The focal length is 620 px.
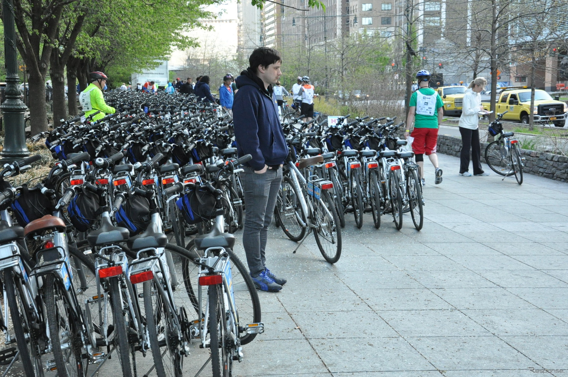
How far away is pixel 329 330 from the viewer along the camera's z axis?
4379mm

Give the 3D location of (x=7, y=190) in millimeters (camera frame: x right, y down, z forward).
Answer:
(-1641, 13, 3699)

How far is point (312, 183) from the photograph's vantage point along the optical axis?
247 inches

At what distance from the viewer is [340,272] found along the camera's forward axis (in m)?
5.81

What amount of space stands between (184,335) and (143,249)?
0.59 m

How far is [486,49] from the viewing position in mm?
17953

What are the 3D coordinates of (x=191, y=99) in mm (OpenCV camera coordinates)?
(-3677, -3553, 24781)

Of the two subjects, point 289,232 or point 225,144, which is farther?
point 225,144

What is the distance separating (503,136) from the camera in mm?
11484

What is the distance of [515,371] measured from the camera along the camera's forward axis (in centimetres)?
374

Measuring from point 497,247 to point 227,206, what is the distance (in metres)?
3.24

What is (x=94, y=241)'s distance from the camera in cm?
322

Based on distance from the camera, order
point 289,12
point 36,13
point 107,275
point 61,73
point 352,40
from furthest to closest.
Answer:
1. point 289,12
2. point 352,40
3. point 61,73
4. point 36,13
5. point 107,275

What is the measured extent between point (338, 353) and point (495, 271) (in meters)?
2.47

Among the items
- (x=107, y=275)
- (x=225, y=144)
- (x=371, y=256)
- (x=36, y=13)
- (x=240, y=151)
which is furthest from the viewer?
(x=36, y=13)

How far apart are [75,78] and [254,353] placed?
2544 centimetres

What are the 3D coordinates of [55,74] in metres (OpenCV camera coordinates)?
(-7.65, -3.82, 20.80)

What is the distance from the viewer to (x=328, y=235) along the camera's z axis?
6.05 m

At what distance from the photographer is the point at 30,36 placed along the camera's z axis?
616 inches

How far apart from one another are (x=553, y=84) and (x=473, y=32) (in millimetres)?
43791

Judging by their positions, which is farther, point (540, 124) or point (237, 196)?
point (540, 124)

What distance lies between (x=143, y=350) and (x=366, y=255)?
3.46m

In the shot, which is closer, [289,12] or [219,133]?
[219,133]
